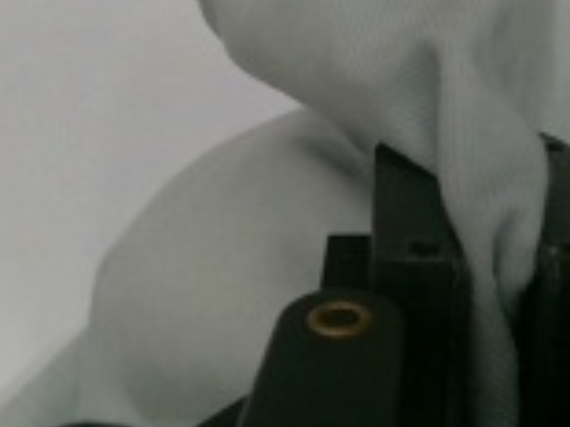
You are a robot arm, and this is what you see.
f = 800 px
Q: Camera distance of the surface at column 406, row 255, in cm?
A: Maybe 8cm.
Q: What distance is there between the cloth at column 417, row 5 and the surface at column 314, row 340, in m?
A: ~0.04m
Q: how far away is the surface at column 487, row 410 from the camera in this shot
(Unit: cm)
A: 9cm.
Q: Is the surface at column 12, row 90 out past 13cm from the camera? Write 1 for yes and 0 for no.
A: 1
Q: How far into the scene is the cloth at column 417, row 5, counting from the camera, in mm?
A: Around 94mm.
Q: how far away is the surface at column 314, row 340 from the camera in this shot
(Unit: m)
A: I'd estimate 0.07m.
